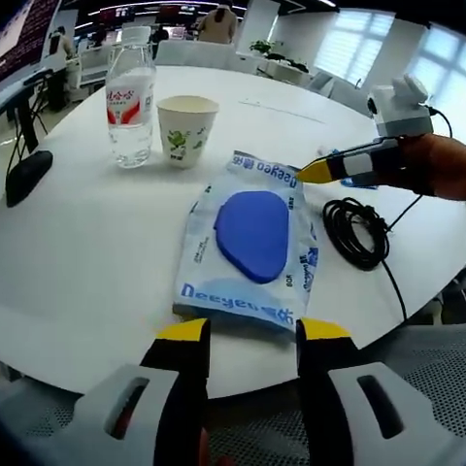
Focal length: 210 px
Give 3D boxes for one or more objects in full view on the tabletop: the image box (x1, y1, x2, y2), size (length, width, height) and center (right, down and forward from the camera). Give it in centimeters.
- blue wet wipes pack: [173, 151, 318, 332]; [19.5, 12.9, 2.5]; [2.5, -0.8, 19.8] cm

